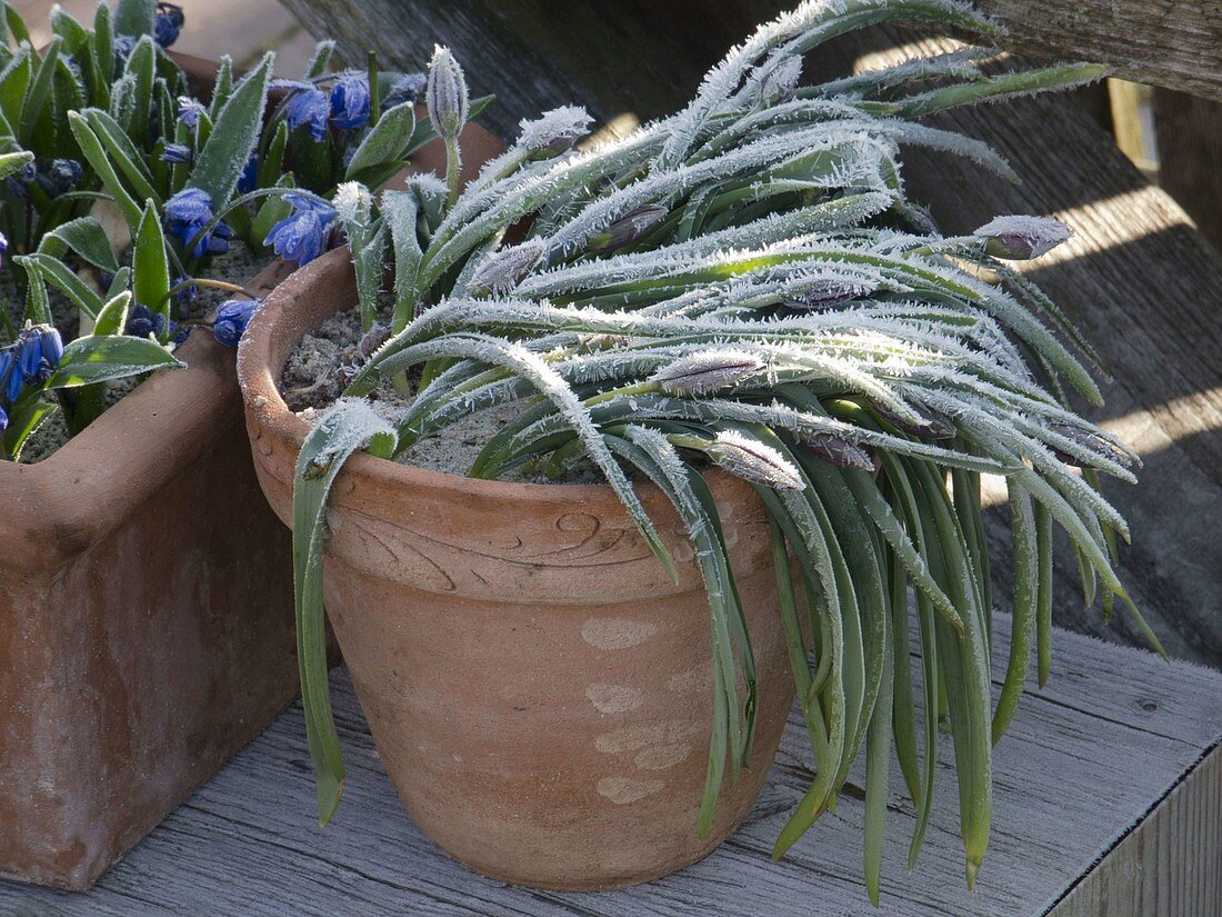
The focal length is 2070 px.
The photo places the terracotta flower pot at (522,644) at a depth of 631 millimetres.
The photo places the green strap-shaped leaf at (308,574) at a depth of 611 millimetres.
The photo places the purple tulip bud at (707,371) at a depth of 592 millimetres.
The photo places the green leaf of blue-flowered plant at (232,137) at a depth of 799 millimetres.
The photo places the point at (935,421) at a depth of 607 millimetres.
The photo places the point at (456,624) at a depth of 633 millimetres.
With the point at (417,650) set to zero depth, the point at (2,208) sits at 171 millimetres.
